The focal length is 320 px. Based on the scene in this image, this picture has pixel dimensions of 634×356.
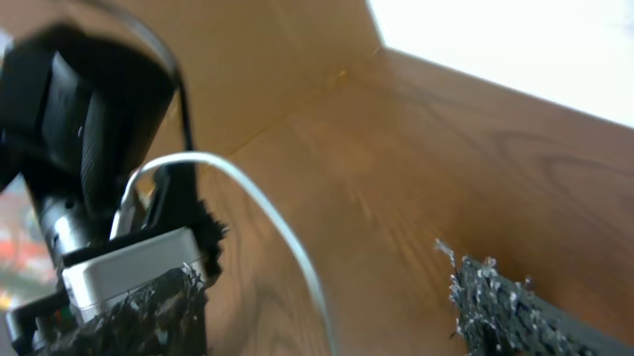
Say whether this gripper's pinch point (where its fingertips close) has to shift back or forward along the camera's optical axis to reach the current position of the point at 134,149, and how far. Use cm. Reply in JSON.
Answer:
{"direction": "forward", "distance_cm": 8.4}

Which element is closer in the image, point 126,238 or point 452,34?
point 126,238

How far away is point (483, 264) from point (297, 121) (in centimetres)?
61.1

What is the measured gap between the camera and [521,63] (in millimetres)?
525

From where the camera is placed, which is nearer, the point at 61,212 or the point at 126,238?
the point at 126,238

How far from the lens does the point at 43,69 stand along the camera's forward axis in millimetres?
153

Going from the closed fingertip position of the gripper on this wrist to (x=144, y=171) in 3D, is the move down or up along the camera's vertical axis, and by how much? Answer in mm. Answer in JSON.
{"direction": "up", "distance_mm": 38}

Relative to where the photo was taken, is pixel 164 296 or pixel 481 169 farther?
pixel 481 169

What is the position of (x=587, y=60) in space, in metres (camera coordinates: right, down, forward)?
(0.366, -0.155, 0.425)

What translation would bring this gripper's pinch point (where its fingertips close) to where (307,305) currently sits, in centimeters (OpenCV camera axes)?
(-1.0, 15.9, 38.8)

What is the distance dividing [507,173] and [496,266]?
0.499 ft

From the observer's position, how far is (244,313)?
0.529 m

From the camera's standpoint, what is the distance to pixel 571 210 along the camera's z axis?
15.53 inches

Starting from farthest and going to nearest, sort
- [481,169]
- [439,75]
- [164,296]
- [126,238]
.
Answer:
1. [439,75]
2. [481,169]
3. [126,238]
4. [164,296]

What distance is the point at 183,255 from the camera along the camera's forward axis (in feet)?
0.415

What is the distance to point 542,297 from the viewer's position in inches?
13.72

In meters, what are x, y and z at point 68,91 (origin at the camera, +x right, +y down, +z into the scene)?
(-0.120, -0.042, 0.156)

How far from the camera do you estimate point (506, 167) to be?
18.78 inches

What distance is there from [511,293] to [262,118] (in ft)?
2.952

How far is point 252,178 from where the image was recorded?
0.798m

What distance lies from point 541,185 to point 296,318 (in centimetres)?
39.3

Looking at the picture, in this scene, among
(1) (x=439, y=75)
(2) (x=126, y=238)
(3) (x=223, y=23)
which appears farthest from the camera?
(3) (x=223, y=23)

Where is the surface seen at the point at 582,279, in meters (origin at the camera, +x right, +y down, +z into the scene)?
(0.289, 0.111, 0.342)

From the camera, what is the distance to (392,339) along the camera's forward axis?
393 millimetres

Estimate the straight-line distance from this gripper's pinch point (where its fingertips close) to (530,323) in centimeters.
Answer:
5.4

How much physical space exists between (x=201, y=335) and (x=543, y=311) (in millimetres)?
163

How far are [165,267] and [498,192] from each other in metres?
0.463
